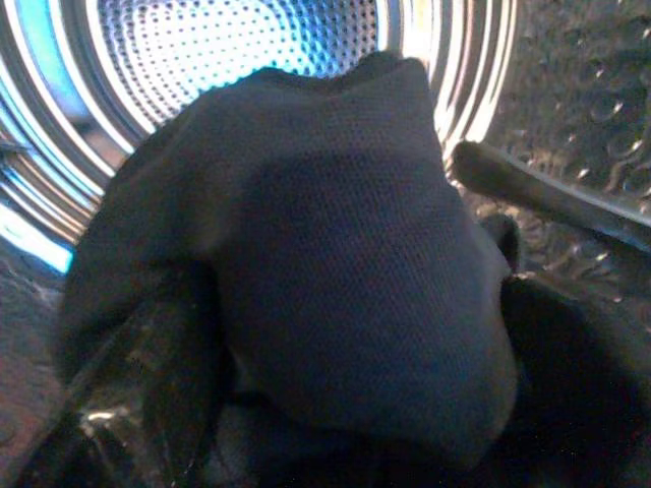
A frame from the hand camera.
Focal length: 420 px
Let me know the depth of the surface at column 391, row 17. Give it in cm. Return JSON.
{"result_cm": 49.4}
I'm wondering how far the surface at column 202, row 339 is from the surface at column 131, row 83. Give it in cm. Return JSON.
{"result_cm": 47.1}
The surface at column 521, row 86 nearer to the lens than the surface at column 220, row 203? Return JSON.
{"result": false}
Depth check: which is nearer the camera, the surface at column 202, row 339 or the surface at column 131, row 83? Return JSON.
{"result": "surface at column 202, row 339"}
Say how far the surface at column 391, row 17 is from the surface at column 220, row 203. Give it in cm. Return JSON.
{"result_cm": 50.6}
Tell me how far into the scene the surface at column 139, row 55 sits, measured from the camera. Give it in cm. Return JSON.
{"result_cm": 45.1}
Could you estimate how far the surface at column 518, row 73 is from the camera? Give it in cm. Return JSON.
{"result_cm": 44.8}
